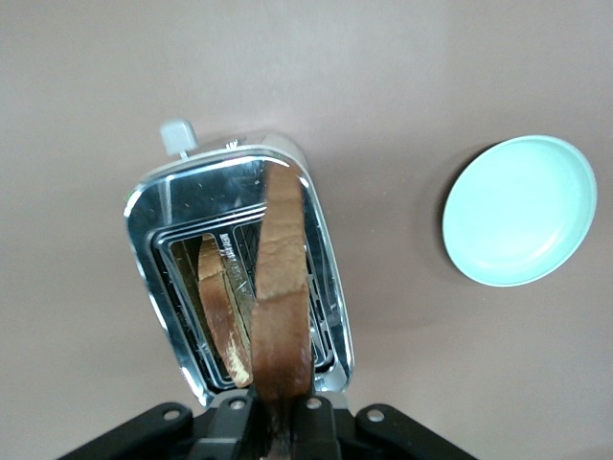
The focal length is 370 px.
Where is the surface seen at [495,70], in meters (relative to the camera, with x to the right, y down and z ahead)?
(0.218, -0.192, 0.432)

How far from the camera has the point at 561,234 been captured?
496 millimetres

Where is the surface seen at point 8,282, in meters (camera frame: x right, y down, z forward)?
(-0.394, 0.063, 0.481)

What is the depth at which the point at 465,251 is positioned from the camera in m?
0.496

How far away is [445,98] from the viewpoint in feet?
1.440

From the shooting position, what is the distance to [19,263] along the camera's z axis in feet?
1.553

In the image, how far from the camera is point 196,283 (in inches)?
12.08

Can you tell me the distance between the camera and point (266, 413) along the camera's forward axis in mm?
123

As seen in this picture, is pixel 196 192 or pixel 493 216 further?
pixel 493 216

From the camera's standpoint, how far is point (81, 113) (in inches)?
16.54

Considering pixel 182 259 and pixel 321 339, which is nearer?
pixel 182 259

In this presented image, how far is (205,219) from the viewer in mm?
280

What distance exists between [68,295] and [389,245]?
17.10 inches

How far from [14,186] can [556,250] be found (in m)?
0.696

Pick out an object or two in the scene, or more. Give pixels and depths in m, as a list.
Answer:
- toaster (154, 205): 0.274 m
- pale green plate (519, 212): 0.488 m

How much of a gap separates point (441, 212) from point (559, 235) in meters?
0.169

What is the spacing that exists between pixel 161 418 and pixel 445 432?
63.7cm
